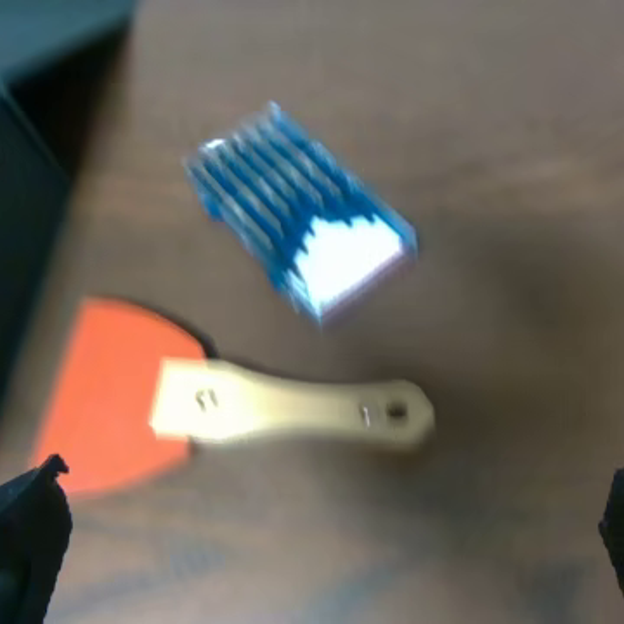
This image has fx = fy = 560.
the pale handle near <222, 404> L/R of the gripper: left
forward distance from the gripper tips along the tool axis to the pale handle near <222, 404> (millimetres): 148
